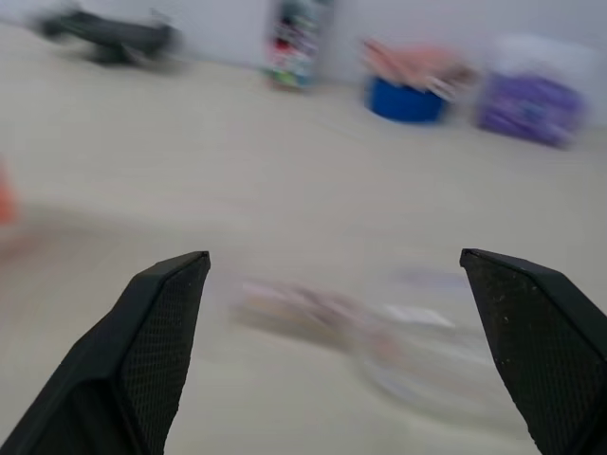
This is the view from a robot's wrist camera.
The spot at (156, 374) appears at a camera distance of 6.7 centimeters.
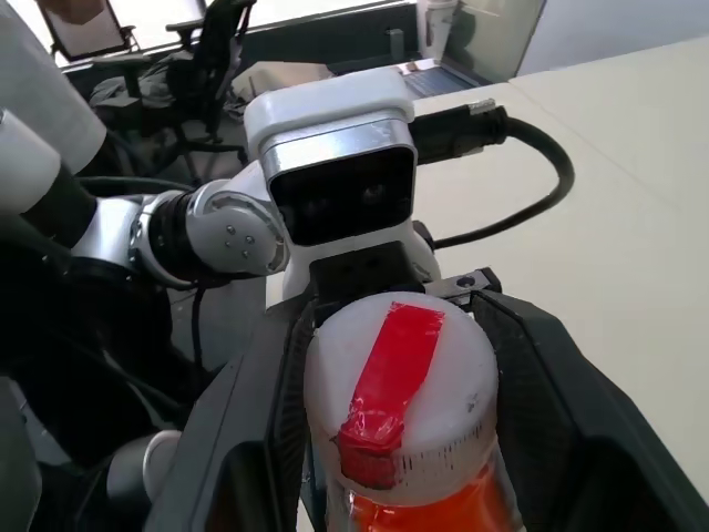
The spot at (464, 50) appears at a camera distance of 102.2 centimeters.
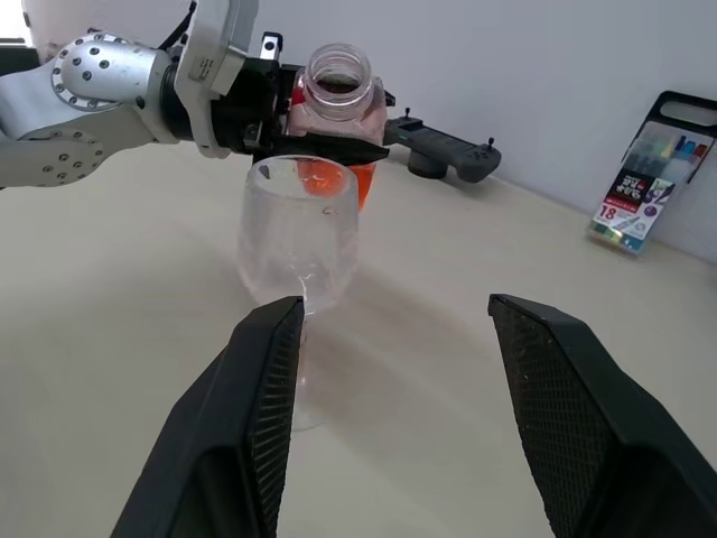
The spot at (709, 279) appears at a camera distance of 54.5 centimeters.
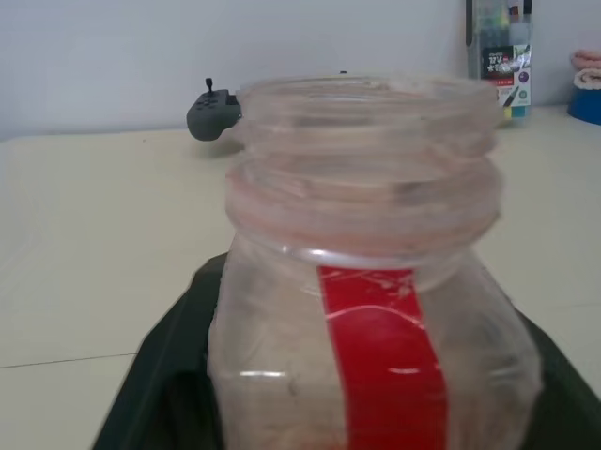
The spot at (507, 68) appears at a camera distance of 47.6 centimeters.
